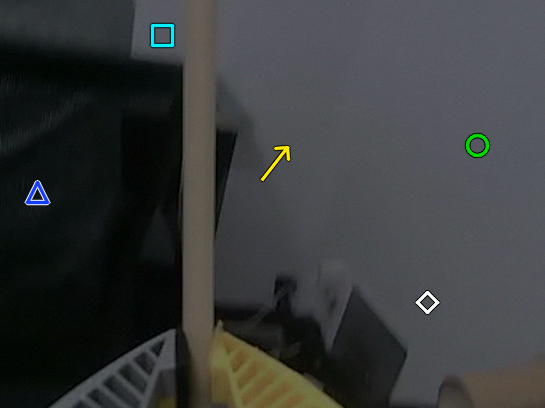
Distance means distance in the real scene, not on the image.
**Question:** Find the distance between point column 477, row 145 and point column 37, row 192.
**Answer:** 2.7 feet

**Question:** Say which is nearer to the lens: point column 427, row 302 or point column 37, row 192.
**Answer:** point column 37, row 192

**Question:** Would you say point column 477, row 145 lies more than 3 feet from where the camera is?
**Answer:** yes

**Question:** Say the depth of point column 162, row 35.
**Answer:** 5.6 feet

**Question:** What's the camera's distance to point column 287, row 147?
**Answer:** 5.8 feet

